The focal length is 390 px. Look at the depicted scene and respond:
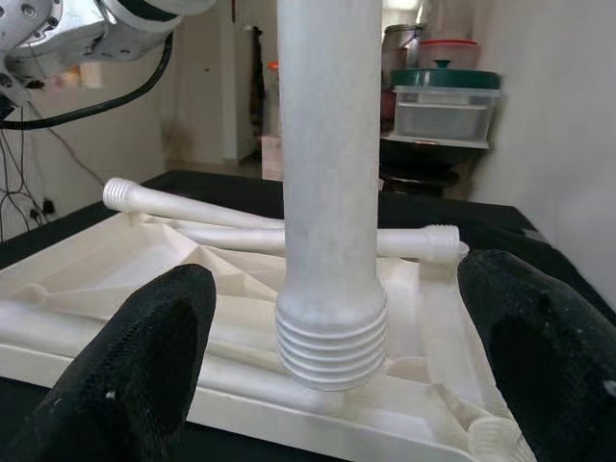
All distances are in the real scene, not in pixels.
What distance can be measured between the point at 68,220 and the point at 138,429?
0.62 meters

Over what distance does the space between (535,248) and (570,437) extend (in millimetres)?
667

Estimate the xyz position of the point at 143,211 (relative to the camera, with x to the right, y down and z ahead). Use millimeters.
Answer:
(-234, -22, 535)

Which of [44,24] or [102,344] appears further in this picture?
[44,24]

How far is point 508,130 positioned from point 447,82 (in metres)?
0.19

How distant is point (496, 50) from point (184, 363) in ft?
3.87

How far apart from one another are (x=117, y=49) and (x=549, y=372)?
0.29 meters

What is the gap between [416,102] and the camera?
0.98 meters

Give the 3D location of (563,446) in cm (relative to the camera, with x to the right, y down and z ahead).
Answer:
(4.3, 3.7, 6.4)

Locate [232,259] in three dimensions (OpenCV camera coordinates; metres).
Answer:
(-0.094, 0.040, 0.466)

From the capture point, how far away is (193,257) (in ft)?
1.50

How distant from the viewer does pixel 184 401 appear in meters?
0.08

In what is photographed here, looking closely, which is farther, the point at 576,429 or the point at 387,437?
the point at 387,437

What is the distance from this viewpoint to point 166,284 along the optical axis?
83 mm

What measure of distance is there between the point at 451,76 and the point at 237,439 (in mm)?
954

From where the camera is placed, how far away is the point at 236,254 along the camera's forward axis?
0.47m

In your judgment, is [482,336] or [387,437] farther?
[387,437]

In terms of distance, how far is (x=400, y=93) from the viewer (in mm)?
983

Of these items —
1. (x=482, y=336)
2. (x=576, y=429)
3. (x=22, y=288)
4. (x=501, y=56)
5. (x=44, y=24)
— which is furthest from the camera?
(x=501, y=56)

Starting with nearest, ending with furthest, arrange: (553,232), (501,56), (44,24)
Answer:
(44,24) < (553,232) < (501,56)

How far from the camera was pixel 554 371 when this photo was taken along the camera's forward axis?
65mm

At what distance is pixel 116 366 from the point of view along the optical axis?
0.199 ft

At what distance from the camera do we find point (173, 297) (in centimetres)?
7.7
